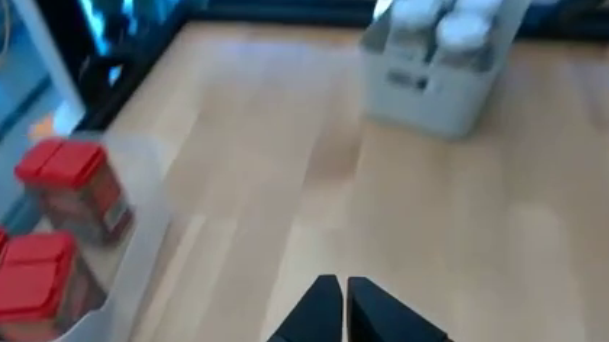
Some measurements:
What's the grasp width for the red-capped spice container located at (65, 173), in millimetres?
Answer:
It measures about 100 millimetres.
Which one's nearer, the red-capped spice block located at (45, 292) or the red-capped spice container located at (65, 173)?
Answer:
The red-capped spice block is the nearer one.
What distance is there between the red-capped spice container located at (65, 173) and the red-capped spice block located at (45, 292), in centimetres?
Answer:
That's roughly 11.0 centimetres.
